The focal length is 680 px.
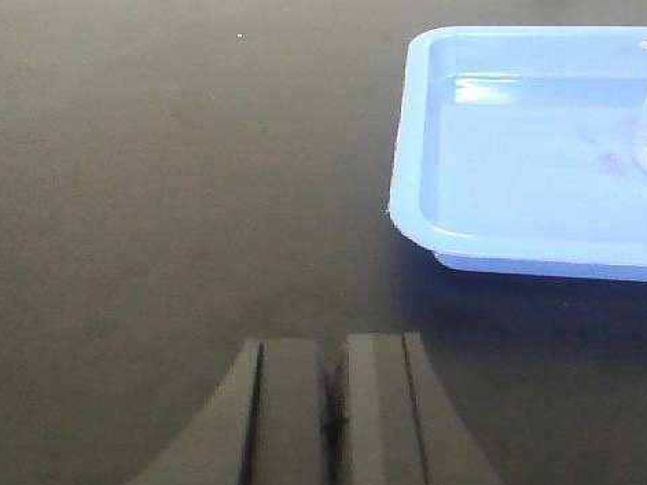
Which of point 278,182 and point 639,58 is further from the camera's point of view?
point 639,58

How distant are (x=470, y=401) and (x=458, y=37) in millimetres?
295

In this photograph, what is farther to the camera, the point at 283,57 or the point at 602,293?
the point at 283,57

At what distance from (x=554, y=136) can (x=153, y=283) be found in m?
0.26

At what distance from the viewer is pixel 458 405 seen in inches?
10.70

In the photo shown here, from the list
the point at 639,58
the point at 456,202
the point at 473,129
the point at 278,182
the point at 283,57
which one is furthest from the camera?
the point at 283,57

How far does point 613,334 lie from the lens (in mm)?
293

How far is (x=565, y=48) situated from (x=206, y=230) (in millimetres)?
285

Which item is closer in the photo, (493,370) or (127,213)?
(493,370)

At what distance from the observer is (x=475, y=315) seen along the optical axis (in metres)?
0.31

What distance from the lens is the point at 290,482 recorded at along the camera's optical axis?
0.08 m

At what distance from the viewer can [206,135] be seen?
1.464 feet

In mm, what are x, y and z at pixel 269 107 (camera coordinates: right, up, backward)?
(-38, 94, -471)

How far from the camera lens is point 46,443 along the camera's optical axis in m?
0.27

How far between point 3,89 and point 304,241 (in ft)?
1.00

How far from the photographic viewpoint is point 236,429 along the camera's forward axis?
0.09 meters

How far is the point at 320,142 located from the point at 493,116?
0.12 m

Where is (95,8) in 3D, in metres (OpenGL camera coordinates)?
(-0.218, 0.224, -0.643)

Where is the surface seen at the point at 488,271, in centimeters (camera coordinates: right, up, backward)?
(7.8, -1.4, -31.8)

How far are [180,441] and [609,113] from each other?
0.42 metres

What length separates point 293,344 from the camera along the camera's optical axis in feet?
0.36

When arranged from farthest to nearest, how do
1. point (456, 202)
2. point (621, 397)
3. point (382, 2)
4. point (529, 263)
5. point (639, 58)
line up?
point (382, 2) → point (639, 58) → point (456, 202) → point (529, 263) → point (621, 397)

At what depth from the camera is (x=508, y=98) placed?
458mm
